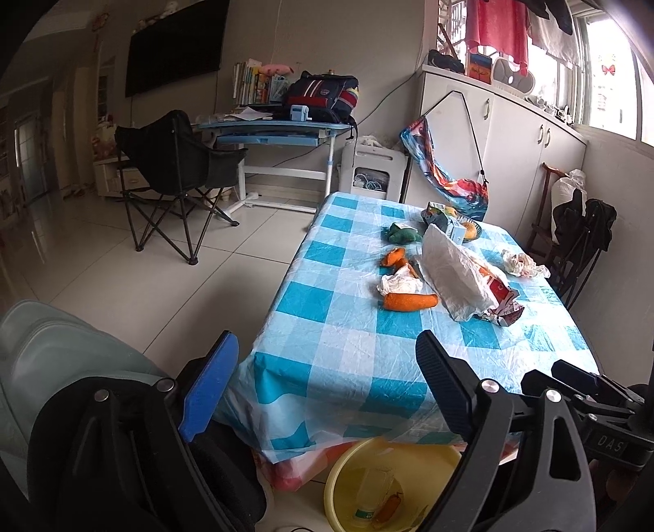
Camera-to-point 414,307 range? A rough figure will do.
Answer:
28 cm from the camera.
I'm trying to figure out if point 316,70 or point 249,120 is closer to the camera. Which?
Answer:
Point 249,120 is in front.
Estimate the real-world distance between point 249,120 and point 307,286. A rough figure will do.
Answer:
About 110 cm apart.
I wonder if point 307,286 is further away from the camera than point 492,165. Write 1 for yes and 0 for no.
Answer:
0
Please report the distance between the lens and point 453,268. A rough figure will do.
Answer:
32 cm from the camera.
What's the depth of point 216,373 in this frame? A rough figure will do.
Answer:
Depth: 9 cm.
what's the real distance point 316,70 to point 216,373
A rough figure will do.
Answer:
The distance is about 169 cm.
